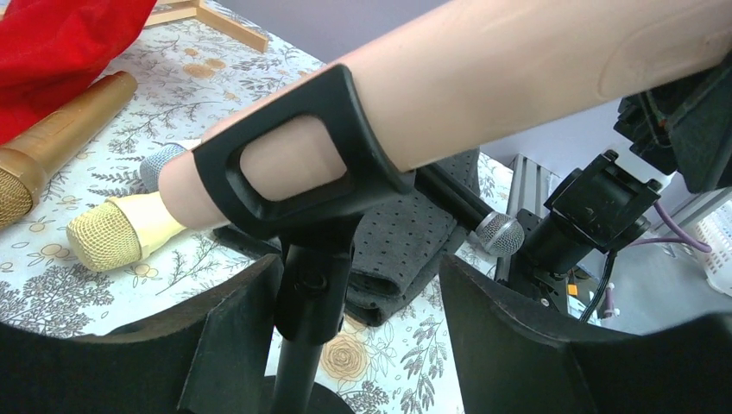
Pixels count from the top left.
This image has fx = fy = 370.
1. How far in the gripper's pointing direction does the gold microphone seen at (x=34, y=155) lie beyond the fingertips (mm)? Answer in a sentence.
The remaining forward travel before the fingers are even with the gold microphone seen at (x=34, y=155) is 121mm.
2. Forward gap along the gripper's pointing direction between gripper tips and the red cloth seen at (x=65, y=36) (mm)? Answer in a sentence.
The forward distance from the fingertips along the gripper's axis to the red cloth seen at (x=65, y=36) is 238mm.
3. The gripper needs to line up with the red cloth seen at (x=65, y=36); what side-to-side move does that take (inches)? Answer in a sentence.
Relative to the jaws, the side-to-side position of the red cloth seen at (x=65, y=36) is 10.2in left.
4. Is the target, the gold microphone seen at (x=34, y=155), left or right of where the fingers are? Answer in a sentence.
From the hand's current position, the gold microphone seen at (x=34, y=155) is to the left.
